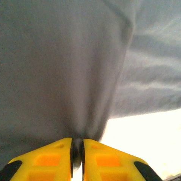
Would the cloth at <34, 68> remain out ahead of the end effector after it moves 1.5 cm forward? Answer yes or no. Yes.
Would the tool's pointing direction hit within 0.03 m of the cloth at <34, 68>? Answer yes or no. No.
